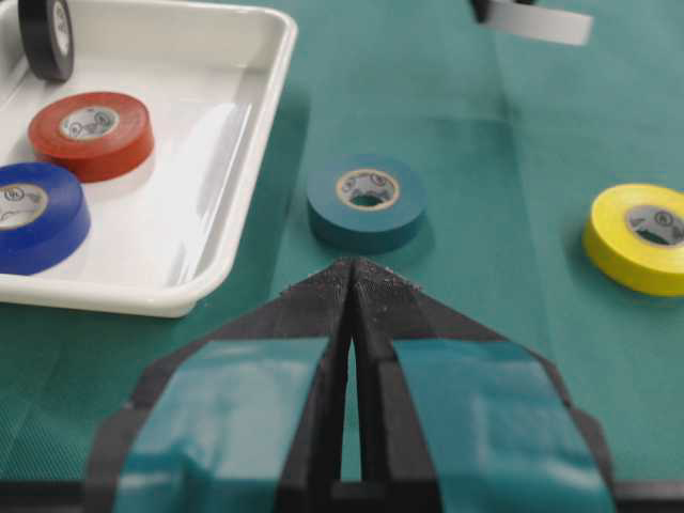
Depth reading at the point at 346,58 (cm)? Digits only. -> 48.2
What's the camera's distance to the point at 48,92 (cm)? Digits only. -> 41.7
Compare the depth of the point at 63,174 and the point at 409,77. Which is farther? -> point at 409,77
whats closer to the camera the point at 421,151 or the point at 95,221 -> point at 95,221
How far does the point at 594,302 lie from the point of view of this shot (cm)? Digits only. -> 31.7
